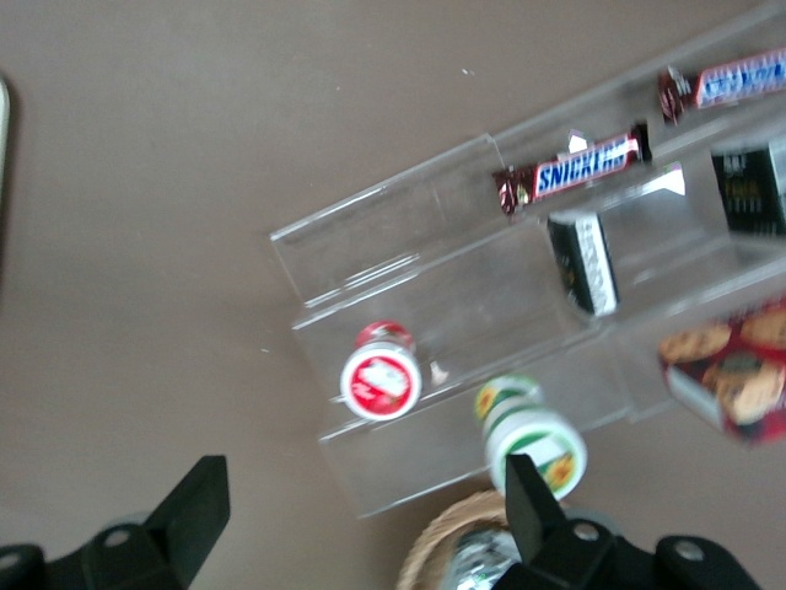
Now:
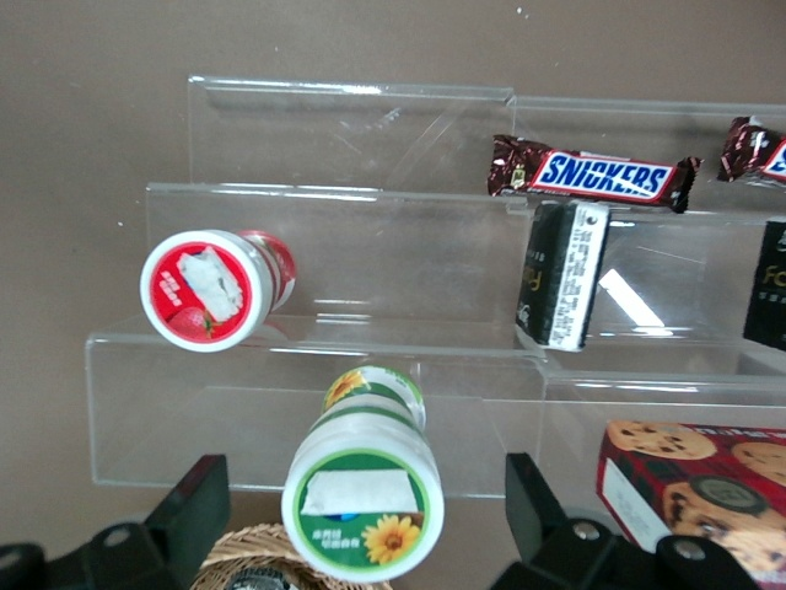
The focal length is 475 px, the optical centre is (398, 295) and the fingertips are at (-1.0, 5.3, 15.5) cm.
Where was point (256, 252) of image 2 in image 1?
[398, 347]
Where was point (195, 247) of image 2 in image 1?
[366, 362]
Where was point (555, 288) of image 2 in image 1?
[585, 280]
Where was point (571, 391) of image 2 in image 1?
[625, 334]
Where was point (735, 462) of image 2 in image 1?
[742, 343]
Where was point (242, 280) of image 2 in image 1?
[401, 367]
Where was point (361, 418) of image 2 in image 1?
[512, 418]
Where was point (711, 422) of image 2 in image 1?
[728, 308]
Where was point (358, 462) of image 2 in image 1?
[523, 442]
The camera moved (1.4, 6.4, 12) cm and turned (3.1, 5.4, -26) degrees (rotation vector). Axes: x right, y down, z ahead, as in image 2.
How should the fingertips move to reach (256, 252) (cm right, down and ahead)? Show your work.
Same point in image 1: (398, 347)
Lens distortion: small
With the camera's turn undone = (398, 347) rotated by (-3.1, -5.4, 26) degrees = (325, 357)
Shift in y = 357 - 252 = 105 px
Pixels from centre = 357 - 295 = 62 px
Depth = (focal length × move down - pixels from centre × move ahead) / shift = (475 × 6.4 - 62 × 12) / 105 = (3040 - 744) / 105 = 2296 / 105 = 21.9 cm
Right of the camera = (x - centre x) × depth / focal length = (256 - 398) × 21.9 / 475 = -6.5 cm
Down from the camera = (y - centre y) × depth / focal length = (252 - 295) × 21.9 / 475 = -2.0 cm
Offset = (right, down, depth) - fingertips = (-6.5, -2.0, 21.9) - (-1.0, 5.3, 15.5) = (-5.5, -7.3, 6.4) cm
Between the fingers? no
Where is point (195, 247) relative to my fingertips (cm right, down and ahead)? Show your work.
Same point in image 1: (366, 362)
Lens distortion: small
With the camera's turn undone = (366, 362) rotated by (-3.1, -5.4, 26) degrees = (289, 357)
Shift in y = 357 - 247 = 110 px
Pixels from centre = 357 - 295 = 62 px
Depth = (focal length × move down - pixels from centre × move ahead) / shift = (475 × 6.4 - 62 × 12) / 110 = (3040 - 744) / 110 = 2296 / 110 = 20.9 cm
Right of the camera = (x - centre x) × depth / focal length = (195 - 398) × 20.9 / 475 = -8.9 cm
Down from the camera = (y - centre y) × depth / focal length = (247 - 295) × 20.9 / 475 = -2.1 cm
Offset = (right, down, depth) - fingertips = (-8.9, -2.1, 20.9) - (-1.0, 5.3, 15.5) = (-7.9, -7.4, 5.4) cm
Between the fingers? no
